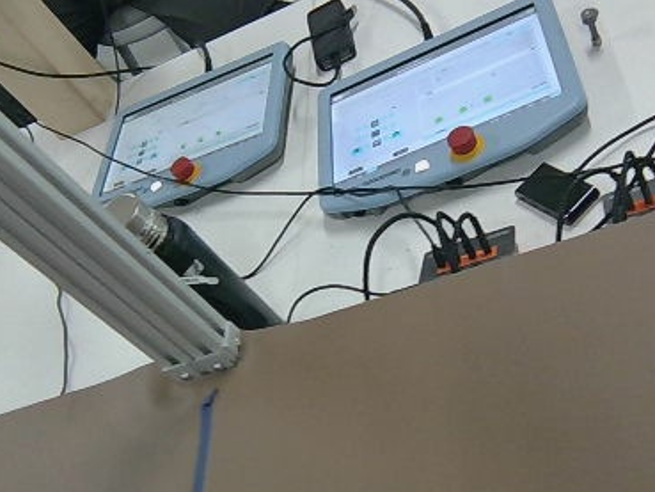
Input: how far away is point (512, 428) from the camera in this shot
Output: It's roughly 52.8 cm from the lens.
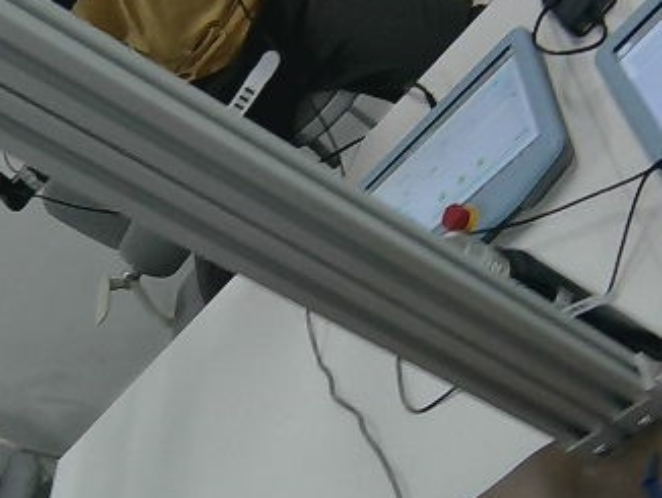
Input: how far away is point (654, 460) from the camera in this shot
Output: It's roughly 54.8 cm from the lens.
